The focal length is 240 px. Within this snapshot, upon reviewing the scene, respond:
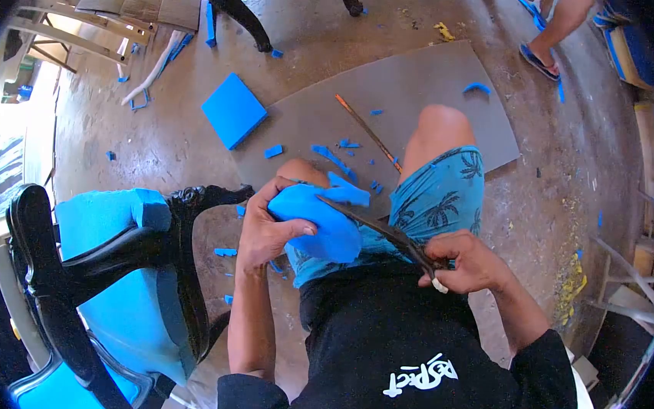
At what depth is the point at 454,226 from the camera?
36.9cm

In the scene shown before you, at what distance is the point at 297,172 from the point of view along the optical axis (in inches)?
23.46

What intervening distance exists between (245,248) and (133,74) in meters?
1.274

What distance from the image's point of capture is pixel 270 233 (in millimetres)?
278

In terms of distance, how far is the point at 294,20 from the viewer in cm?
65.1

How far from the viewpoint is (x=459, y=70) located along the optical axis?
1.995 ft

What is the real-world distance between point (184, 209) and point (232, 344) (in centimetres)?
25.6

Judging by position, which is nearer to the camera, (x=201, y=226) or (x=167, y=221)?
(x=167, y=221)

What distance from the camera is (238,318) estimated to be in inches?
12.04

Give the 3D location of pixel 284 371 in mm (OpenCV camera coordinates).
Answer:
(-187, 759, 863)

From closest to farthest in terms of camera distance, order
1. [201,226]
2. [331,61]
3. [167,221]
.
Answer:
[167,221]
[331,61]
[201,226]

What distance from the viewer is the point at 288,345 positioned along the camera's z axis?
2.748ft

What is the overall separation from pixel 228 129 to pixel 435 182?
0.624 meters

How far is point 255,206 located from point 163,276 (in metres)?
0.219

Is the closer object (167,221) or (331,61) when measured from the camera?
(167,221)

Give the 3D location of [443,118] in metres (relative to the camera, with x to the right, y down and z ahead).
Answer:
(0.210, -0.154, 0.368)

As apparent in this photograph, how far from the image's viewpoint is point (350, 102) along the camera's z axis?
25.96 inches

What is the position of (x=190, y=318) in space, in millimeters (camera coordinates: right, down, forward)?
(-275, 230, 378)

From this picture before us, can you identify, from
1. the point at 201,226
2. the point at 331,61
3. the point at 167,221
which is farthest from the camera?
the point at 201,226

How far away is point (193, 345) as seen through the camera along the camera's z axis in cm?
37.9

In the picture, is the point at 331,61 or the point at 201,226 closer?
the point at 331,61

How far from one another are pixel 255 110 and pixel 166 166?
1.502 ft

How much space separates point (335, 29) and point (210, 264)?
98.0 cm
